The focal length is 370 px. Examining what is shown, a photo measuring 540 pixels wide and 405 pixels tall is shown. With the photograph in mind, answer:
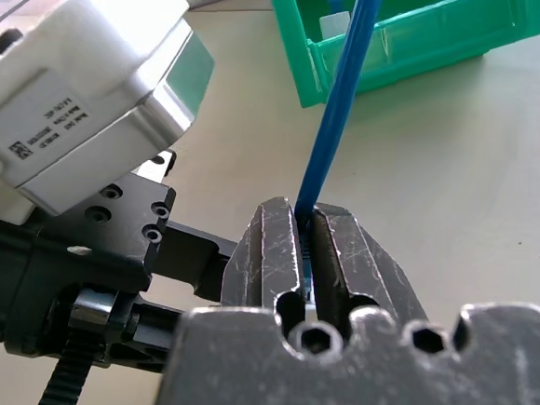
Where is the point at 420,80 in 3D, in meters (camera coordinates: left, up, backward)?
(-0.084, 0.068, -0.203)

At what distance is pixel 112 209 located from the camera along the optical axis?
0.10m

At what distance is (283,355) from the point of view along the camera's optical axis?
4.0 cm

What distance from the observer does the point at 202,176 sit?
210mm

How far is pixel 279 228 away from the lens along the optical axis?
0.08 meters

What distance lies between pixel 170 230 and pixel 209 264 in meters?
0.02

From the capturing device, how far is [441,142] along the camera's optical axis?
17.6cm

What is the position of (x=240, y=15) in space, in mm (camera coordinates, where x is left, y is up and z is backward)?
(25, 156, -305)

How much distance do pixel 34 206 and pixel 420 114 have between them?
0.17 metres

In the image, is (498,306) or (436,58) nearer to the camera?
(498,306)

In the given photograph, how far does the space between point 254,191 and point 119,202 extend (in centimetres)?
9.3

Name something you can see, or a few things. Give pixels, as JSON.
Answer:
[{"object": "blue cable", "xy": [341, 107]}]

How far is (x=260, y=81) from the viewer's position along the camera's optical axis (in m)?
0.24

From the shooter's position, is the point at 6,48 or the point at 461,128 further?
the point at 461,128

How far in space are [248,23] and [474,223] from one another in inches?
9.19

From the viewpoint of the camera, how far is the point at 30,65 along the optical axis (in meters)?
0.06

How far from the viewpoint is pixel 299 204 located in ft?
0.30

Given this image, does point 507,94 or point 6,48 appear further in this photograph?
point 507,94
